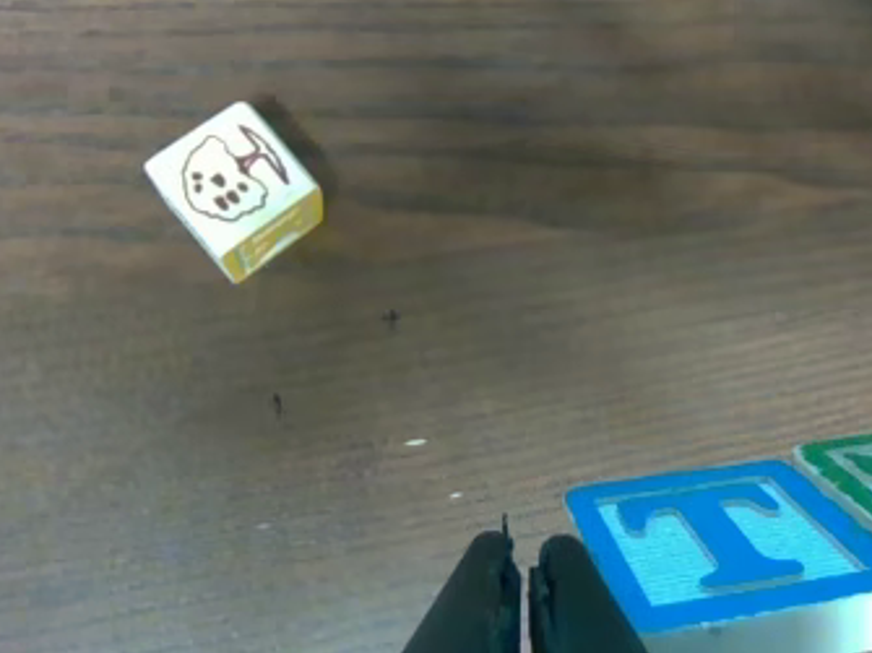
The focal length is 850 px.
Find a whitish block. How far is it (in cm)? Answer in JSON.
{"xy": [232, 183], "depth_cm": 20.7}
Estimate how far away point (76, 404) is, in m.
0.21
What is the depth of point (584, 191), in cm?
25.7
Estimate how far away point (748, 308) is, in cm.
25.8
